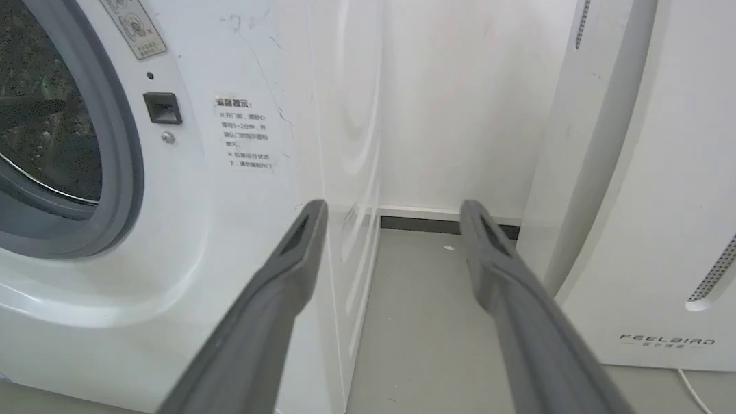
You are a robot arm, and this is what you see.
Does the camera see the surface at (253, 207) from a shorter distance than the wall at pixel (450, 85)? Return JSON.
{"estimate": true}

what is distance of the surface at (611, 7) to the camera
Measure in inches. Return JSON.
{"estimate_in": 13}

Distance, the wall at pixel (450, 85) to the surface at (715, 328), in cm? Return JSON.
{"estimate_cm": 59}

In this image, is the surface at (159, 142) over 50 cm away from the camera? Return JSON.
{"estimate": false}

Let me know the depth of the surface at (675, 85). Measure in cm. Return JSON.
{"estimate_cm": 29}

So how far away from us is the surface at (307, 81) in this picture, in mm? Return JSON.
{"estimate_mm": 231}

